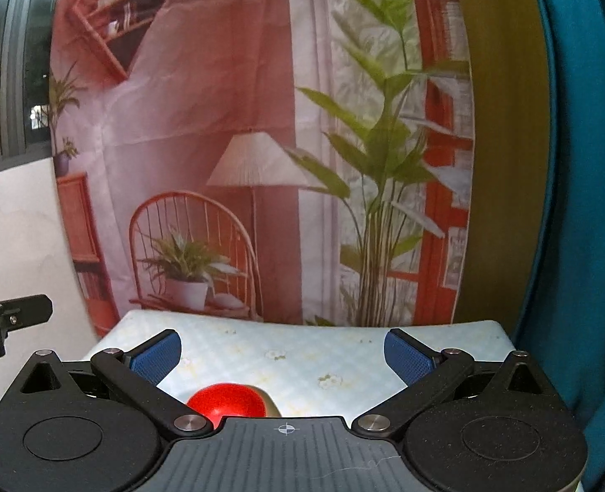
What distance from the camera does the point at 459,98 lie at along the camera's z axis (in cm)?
55.9

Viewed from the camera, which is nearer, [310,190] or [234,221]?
[310,190]

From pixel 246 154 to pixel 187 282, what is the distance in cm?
40.7

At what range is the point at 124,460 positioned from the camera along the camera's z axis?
39 millimetres

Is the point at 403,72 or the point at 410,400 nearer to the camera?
the point at 410,400

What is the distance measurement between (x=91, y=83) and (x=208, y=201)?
558 millimetres

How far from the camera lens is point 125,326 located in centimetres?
72.6

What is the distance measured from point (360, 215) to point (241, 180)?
29.0 centimetres

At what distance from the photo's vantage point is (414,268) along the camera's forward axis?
709 millimetres

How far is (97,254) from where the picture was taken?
0.895m

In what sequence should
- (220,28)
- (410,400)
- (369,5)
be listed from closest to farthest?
1. (410,400)
2. (369,5)
3. (220,28)

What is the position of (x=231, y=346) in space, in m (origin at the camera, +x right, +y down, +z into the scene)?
(-0.158, 0.224, 0.664)

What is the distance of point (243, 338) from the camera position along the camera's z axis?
69.6 cm

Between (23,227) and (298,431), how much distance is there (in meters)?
1.313

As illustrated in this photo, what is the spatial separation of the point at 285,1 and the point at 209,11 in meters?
0.191

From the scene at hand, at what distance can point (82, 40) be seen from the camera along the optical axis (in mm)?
642

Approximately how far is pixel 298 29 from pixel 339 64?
0.126 m

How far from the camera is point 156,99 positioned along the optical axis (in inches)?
26.96

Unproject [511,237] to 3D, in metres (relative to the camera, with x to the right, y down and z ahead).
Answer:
(0.549, -0.028, 0.685)

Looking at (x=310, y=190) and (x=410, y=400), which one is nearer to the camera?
(x=410, y=400)

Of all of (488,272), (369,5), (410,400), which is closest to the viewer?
(410,400)

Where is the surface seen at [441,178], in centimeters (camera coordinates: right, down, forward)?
(30.6, -14.9, 63.0)

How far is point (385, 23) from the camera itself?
53.4cm
